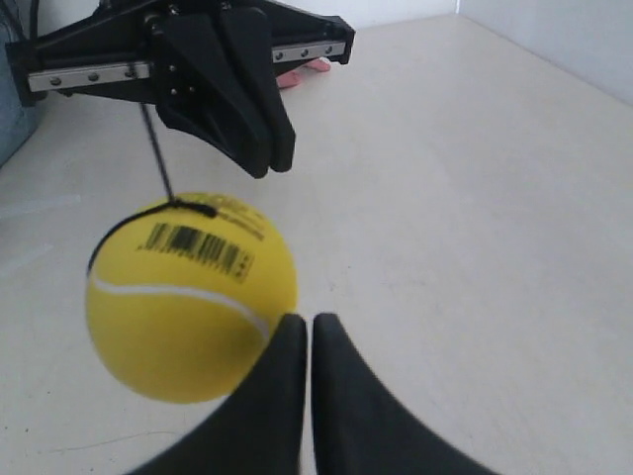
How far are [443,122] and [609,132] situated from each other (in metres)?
0.162

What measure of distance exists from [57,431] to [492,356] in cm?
25.3

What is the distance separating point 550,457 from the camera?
0.245 metres

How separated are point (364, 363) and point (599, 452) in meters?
0.221

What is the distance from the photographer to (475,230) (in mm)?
389

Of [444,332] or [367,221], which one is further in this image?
[367,221]

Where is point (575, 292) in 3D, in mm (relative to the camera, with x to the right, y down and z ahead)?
(174, 51, 330)

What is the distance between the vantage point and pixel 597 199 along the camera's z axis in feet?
1.343

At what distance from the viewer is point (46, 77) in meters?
0.205

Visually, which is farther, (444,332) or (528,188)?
(528,188)

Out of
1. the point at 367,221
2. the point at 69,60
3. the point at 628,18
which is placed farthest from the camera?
the point at 628,18

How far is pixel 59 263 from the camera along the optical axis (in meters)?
0.394

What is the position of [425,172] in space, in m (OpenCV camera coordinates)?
(0.105, -0.042, 0.462)

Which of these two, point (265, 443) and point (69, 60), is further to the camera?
point (69, 60)

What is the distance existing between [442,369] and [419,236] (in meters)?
0.124

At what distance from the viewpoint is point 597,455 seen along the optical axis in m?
0.244

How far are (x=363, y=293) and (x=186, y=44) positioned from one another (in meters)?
0.210

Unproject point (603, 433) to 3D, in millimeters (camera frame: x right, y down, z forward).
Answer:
(148, 111, 252)

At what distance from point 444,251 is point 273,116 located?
22.1 centimetres

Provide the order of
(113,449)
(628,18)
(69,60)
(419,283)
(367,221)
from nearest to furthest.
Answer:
(69,60)
(113,449)
(419,283)
(367,221)
(628,18)

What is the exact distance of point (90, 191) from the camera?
481 millimetres

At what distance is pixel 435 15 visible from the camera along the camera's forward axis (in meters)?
0.851

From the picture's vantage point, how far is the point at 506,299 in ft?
1.076
